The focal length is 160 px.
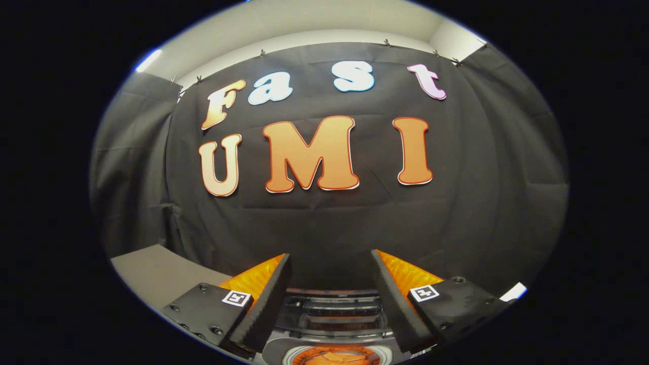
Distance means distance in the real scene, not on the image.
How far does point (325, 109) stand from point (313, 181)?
0.347 meters

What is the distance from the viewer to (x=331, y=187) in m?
0.611

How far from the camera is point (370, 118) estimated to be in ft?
1.957

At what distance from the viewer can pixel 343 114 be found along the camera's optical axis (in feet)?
1.985

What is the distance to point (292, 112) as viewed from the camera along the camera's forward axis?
24.57 inches

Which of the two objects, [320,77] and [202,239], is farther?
[202,239]

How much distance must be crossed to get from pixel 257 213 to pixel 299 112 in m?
0.529

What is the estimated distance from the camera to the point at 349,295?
0.617m

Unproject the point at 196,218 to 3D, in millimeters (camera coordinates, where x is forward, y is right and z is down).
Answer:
(709, -788, 231)

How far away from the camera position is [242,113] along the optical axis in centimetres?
64.7

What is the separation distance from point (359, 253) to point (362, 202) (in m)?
0.249

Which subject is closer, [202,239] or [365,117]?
[365,117]

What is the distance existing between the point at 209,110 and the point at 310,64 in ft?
2.143

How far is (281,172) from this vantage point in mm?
623

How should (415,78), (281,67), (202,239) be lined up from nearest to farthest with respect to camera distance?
(415,78) < (281,67) < (202,239)

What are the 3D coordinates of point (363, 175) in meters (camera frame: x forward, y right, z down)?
(0.605, 0.128, -0.040)

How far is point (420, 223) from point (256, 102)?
98.8 centimetres

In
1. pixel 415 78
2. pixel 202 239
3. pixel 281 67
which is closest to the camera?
pixel 415 78

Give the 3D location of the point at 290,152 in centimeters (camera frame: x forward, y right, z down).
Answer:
(61.7, -15.0, -14.7)

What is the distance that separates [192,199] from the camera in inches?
27.54

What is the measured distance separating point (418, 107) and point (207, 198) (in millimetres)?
1160

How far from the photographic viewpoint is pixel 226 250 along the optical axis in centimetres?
68.1
